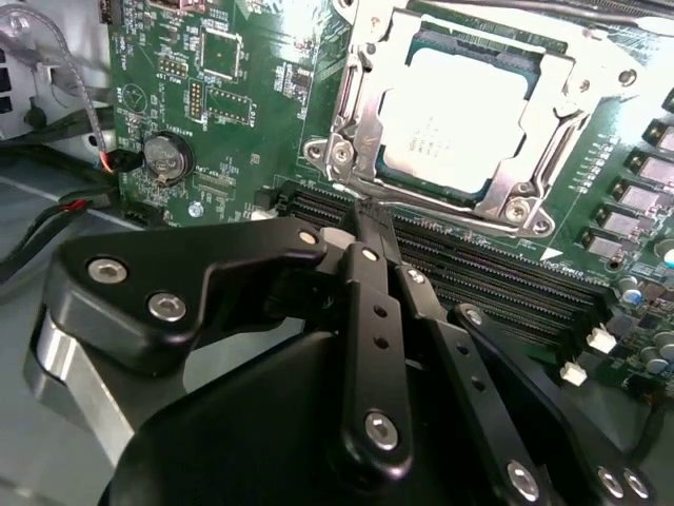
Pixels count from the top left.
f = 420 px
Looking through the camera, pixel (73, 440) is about 0.123 meters away.
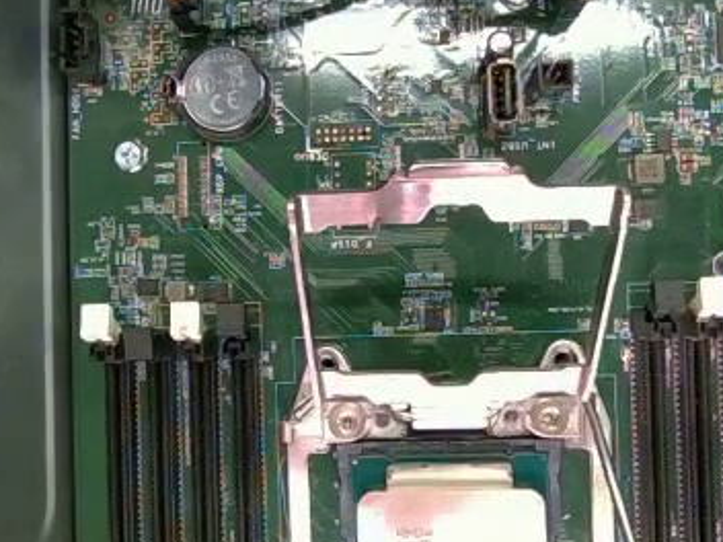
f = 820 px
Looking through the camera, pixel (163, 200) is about 0.198 meters away.
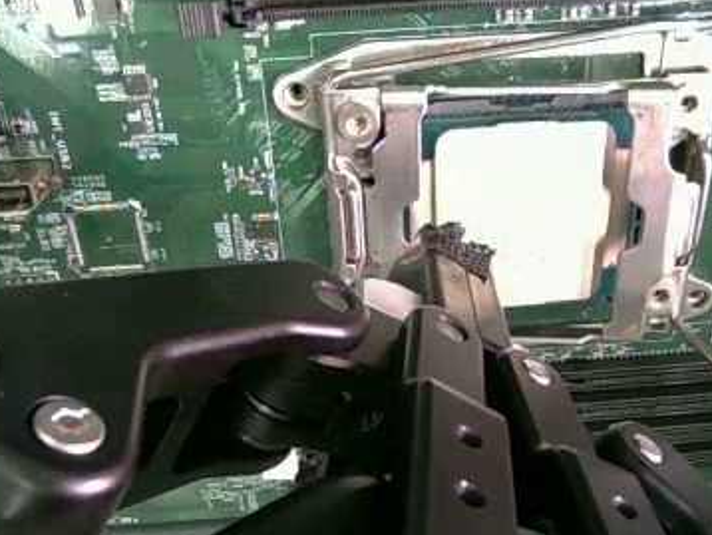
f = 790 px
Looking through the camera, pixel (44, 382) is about 0.076 meters away.
